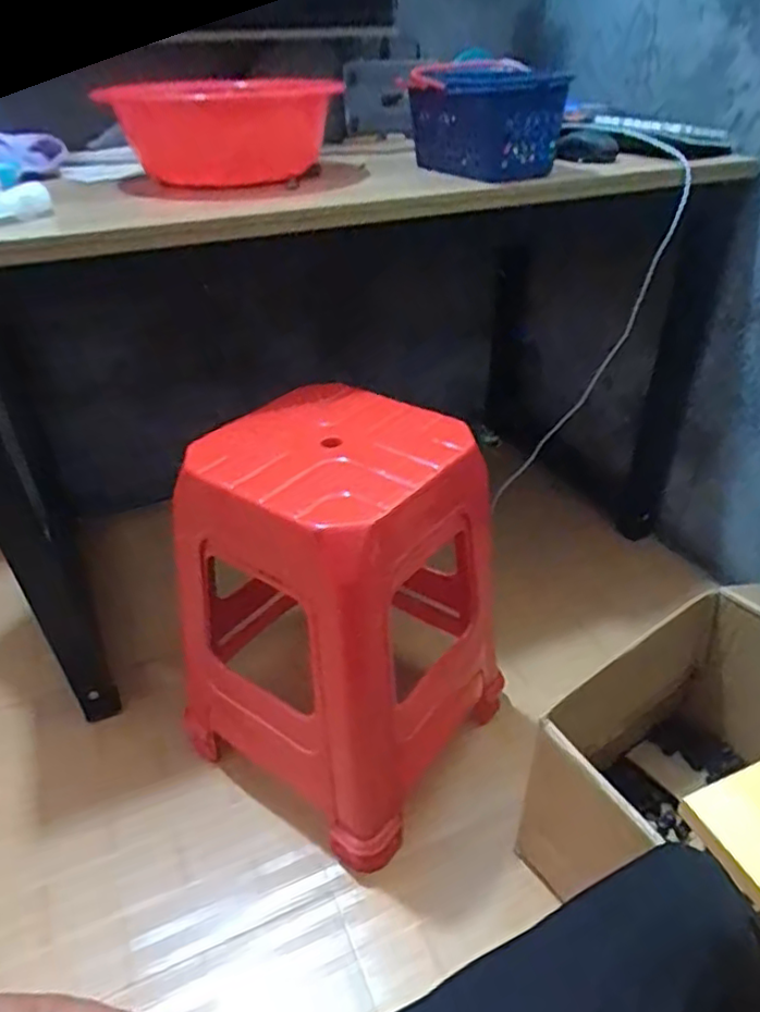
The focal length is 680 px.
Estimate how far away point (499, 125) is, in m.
0.872
